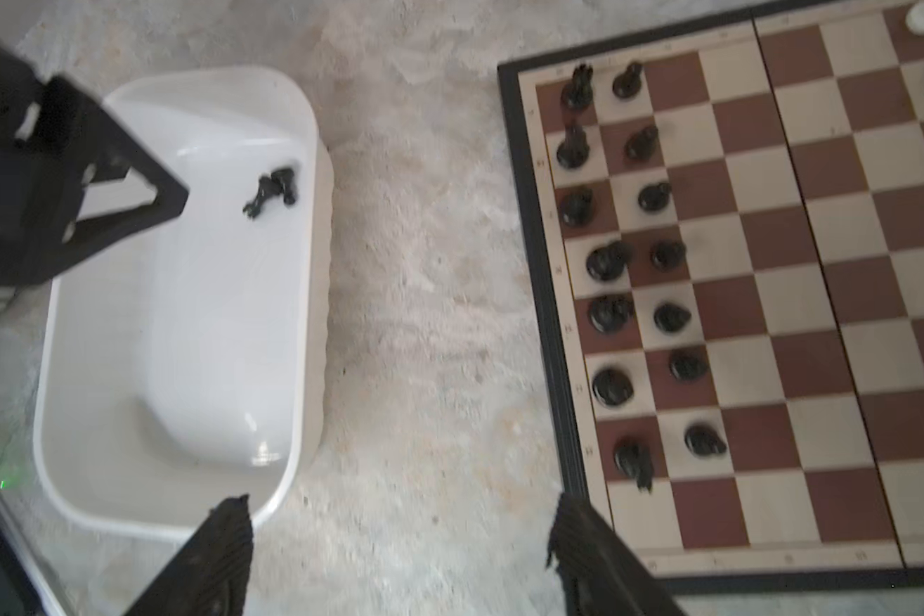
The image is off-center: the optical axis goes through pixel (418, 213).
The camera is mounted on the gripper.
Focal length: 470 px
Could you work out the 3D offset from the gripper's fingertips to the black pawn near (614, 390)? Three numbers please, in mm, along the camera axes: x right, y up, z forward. 116, -17, 159
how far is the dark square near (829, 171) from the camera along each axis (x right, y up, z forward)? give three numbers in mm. 233, 43, 256
